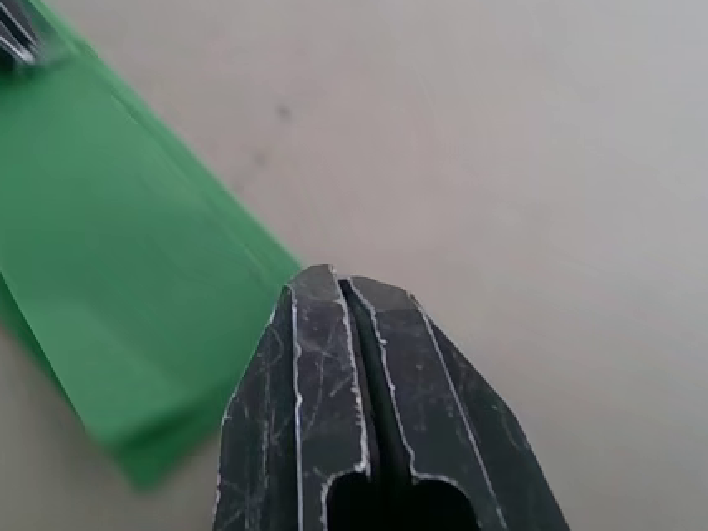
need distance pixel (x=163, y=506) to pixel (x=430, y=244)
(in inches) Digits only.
2
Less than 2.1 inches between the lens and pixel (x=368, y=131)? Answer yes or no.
No.
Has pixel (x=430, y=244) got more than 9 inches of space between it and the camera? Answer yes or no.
No.
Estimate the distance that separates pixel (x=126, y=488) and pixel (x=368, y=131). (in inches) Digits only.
3
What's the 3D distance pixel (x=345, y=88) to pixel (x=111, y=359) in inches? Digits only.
3
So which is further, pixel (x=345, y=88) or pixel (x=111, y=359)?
pixel (x=345, y=88)
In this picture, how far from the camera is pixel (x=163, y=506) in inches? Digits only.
4
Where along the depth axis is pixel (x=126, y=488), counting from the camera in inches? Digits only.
4
